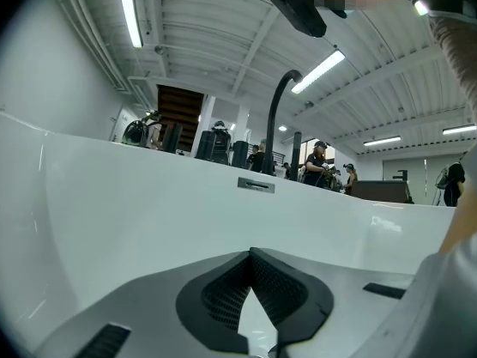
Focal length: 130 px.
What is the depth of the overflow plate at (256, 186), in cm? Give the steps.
Physical size: about 10.9 cm
Edge pixels: (238, 181), (275, 189)
Apparent size = sqrt((275 - 238)^2 + (189 - 181)^2) = 38 px
Distance from the camera = focal length * physical size / apparent size = 130 * 10.9 / 38 = 37.3 cm
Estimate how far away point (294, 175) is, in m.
0.445
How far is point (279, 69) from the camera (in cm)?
200.6
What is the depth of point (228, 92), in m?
2.676
